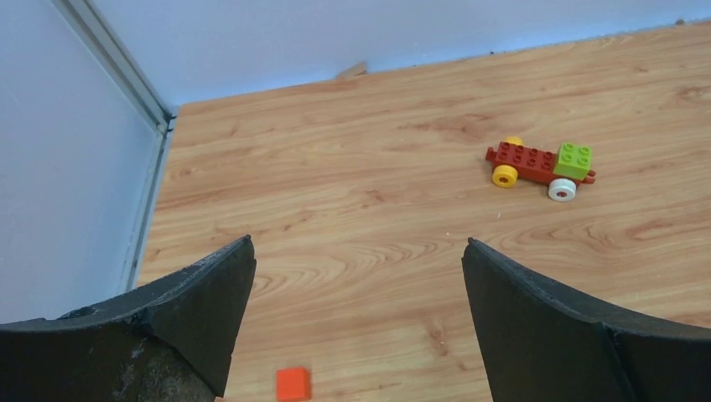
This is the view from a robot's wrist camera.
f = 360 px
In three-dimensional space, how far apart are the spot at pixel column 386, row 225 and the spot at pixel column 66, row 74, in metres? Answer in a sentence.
Measured in 3D, the distance from the spot at pixel column 386, row 225 to the spot at pixel column 66, row 74 is 0.425 metres.
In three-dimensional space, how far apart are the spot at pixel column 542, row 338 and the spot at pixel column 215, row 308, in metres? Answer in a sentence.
Measured in 3D, the distance from the spot at pixel column 542, row 338 to the spot at pixel column 215, row 308 is 0.090 metres.
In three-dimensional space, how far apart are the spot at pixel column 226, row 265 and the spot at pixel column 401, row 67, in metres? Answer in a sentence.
Measured in 3D, the distance from the spot at pixel column 226, row 265 to the spot at pixel column 401, row 67 is 0.550 metres.
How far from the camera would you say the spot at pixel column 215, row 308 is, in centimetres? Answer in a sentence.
The estimated depth of the spot at pixel column 215, row 308 from the camera is 10.8 centimetres.
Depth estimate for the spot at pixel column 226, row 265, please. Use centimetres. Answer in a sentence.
In camera coordinates, the spot at pixel column 226, row 265 has a depth of 11.8 centimetres.
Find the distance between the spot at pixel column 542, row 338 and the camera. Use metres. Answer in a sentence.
Measured from the camera, the spot at pixel column 542, row 338 is 0.086 metres away.
